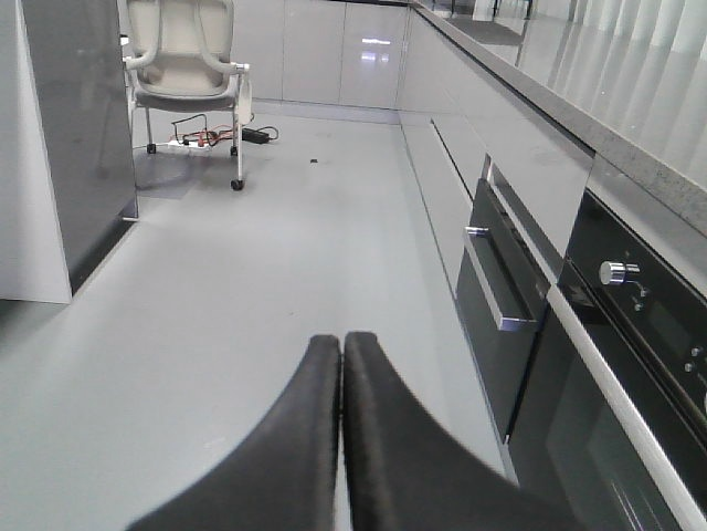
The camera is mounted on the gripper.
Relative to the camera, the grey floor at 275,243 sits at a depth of 2.15 m.
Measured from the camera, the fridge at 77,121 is 1.66 m away.
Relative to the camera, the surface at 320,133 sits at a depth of 3.57 m.
